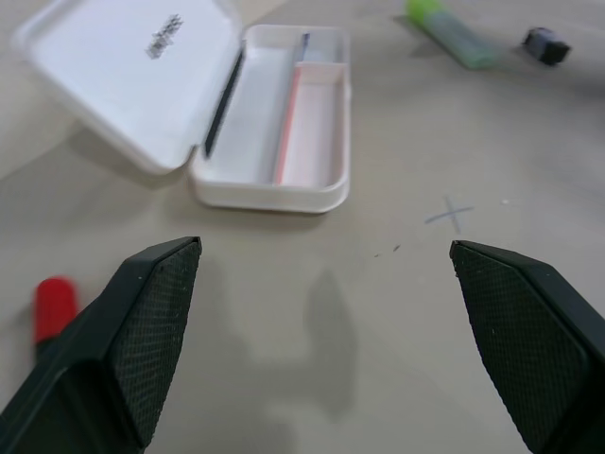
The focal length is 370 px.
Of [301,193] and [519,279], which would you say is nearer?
[519,279]

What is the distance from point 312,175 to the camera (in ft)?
0.81

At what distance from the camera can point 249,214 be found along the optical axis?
0.23 metres

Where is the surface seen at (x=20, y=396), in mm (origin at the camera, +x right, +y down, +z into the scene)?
(-39, 24, 51)

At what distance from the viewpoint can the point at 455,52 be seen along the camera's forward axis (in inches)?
13.84

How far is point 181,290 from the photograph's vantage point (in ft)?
0.29

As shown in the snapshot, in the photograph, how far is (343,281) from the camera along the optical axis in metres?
0.20

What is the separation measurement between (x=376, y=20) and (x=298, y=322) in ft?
1.16

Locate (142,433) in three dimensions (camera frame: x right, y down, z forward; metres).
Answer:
(-0.028, 0.037, 0.065)

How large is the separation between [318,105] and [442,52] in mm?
154

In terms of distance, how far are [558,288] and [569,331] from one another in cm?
1.1

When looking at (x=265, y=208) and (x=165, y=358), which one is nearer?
(x=165, y=358)

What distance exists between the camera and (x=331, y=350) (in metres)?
0.17

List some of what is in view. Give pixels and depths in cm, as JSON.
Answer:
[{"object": "faint pencil cross", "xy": [451, 214], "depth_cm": 22.4}, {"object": "red cap", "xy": [53, 306], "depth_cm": 17.4}]

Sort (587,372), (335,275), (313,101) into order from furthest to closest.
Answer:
(313,101)
(335,275)
(587,372)

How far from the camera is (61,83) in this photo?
17.7 centimetres

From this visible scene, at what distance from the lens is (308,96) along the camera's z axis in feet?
0.99
